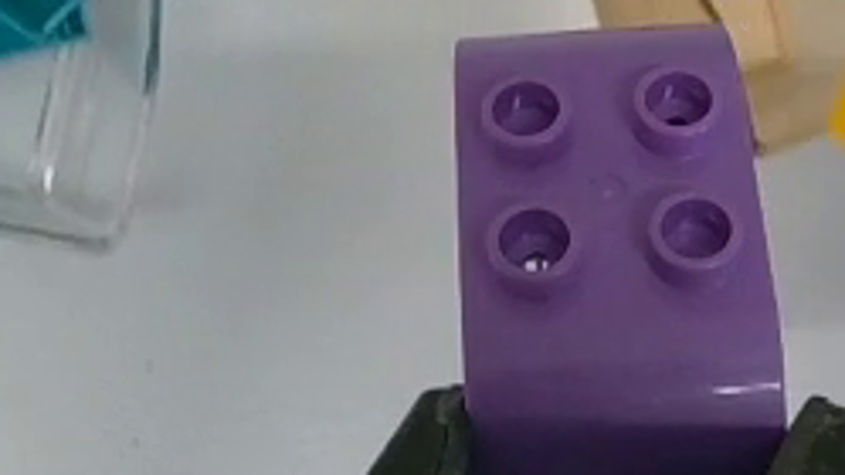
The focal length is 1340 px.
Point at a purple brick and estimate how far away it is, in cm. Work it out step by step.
Pixel: (622, 351)
Endpoints: (462, 296), (769, 272)
Size in pixels = √((769 - 462)² + (296 - 272)²) = 308 px
True size ≈ 3.1 cm
Depth = focal length × true size / size in pixels = 1340 × 3.1 / 308 = 13.5 cm
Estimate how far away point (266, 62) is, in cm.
35.0
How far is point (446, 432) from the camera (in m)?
0.127
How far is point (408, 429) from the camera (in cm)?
12.7
